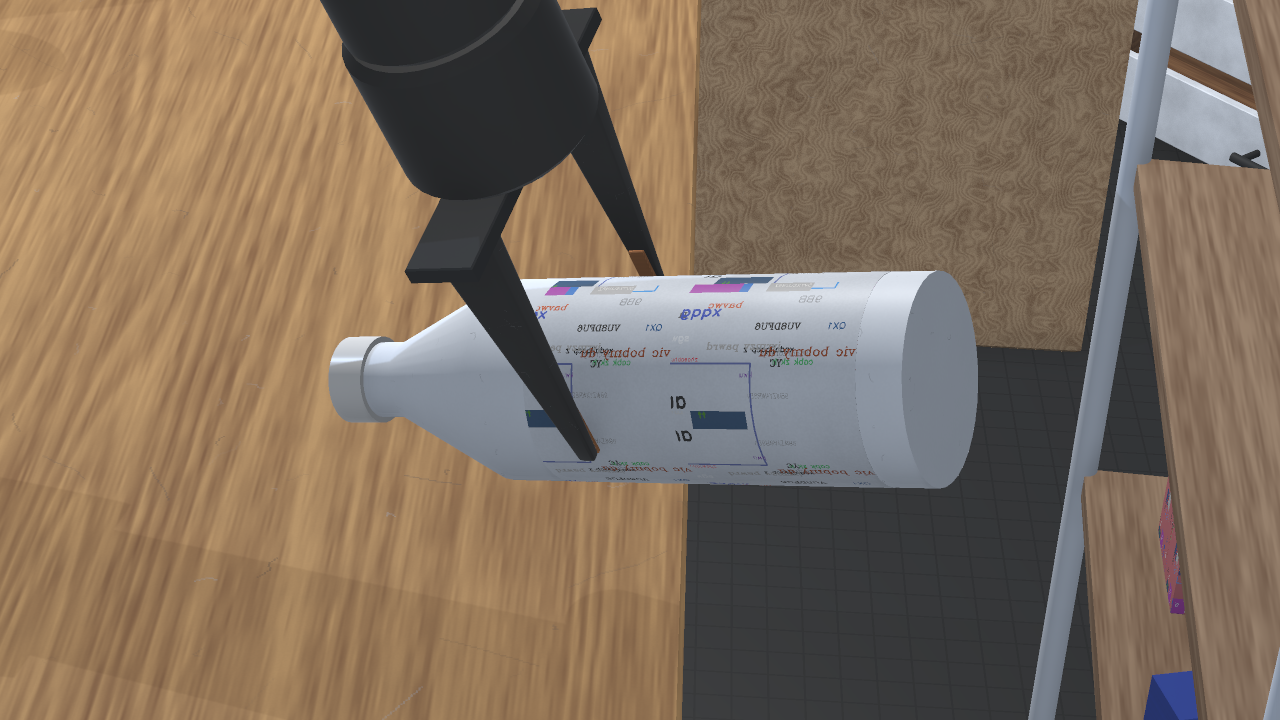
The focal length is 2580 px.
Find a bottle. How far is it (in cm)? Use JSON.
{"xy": [700, 380], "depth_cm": 80.4}
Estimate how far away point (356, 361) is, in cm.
88.6
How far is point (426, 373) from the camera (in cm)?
86.2
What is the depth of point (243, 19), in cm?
133.3
